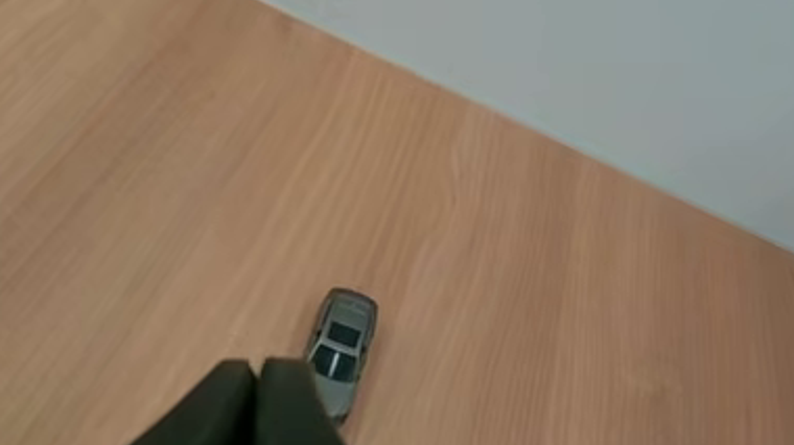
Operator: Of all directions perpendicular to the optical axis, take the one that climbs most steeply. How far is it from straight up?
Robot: 45°
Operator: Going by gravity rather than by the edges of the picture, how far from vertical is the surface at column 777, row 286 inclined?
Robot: 90°
